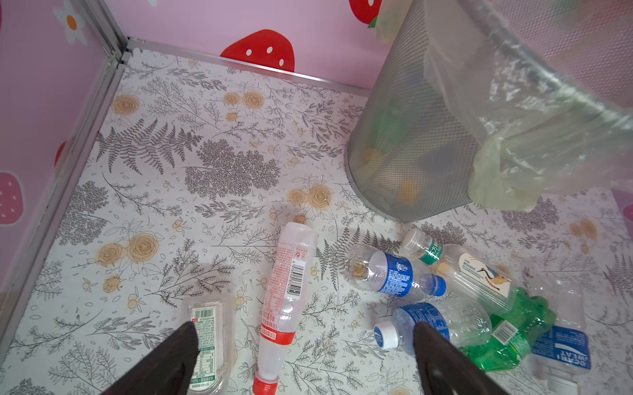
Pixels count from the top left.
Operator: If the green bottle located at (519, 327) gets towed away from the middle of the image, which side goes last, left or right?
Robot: left
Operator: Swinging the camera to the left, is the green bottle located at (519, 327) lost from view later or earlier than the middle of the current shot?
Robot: earlier
